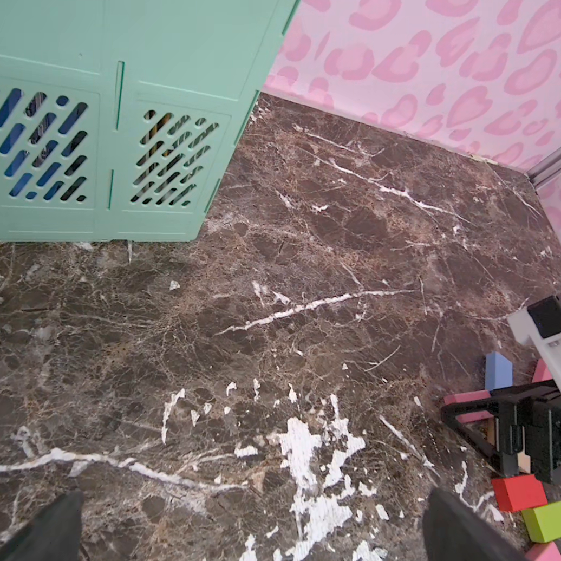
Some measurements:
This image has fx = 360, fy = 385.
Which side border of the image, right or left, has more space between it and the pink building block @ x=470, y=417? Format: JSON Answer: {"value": "left"}
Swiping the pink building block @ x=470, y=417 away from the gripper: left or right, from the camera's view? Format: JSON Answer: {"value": "right"}
